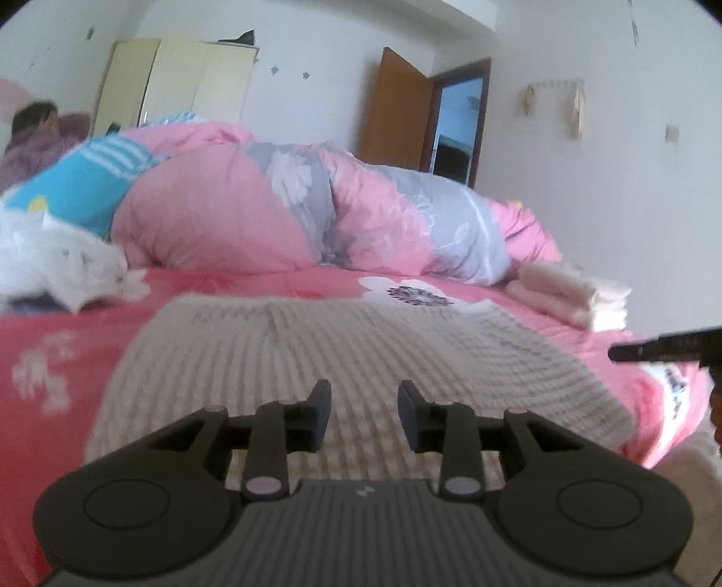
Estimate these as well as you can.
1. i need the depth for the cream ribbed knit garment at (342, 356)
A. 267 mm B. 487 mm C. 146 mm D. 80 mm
A
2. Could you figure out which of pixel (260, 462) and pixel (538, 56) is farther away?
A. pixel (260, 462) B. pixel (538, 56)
B
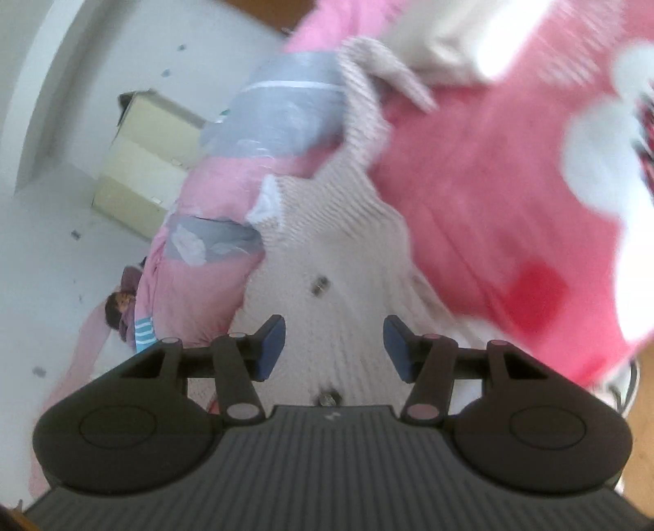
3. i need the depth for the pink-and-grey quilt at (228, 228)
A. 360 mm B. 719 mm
B
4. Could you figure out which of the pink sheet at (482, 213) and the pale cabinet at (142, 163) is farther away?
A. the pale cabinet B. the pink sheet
A
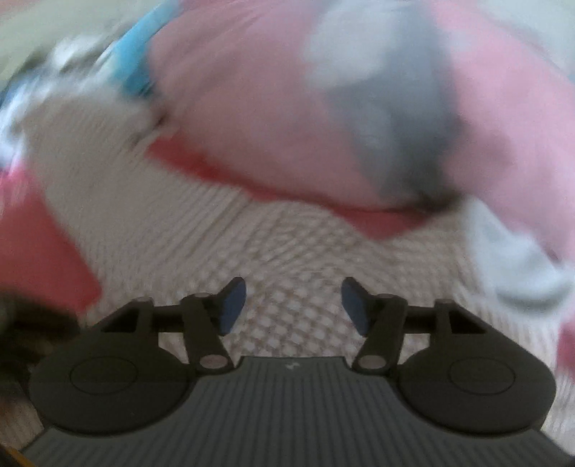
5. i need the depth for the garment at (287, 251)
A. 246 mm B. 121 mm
A
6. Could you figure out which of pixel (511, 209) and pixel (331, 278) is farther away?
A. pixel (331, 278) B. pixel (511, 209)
A
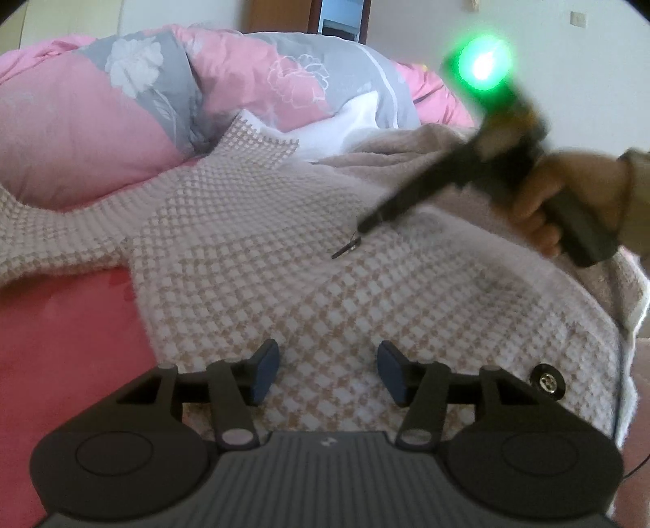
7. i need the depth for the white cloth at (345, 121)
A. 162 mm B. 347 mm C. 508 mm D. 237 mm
C
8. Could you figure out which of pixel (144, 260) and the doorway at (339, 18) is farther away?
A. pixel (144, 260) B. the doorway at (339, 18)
B
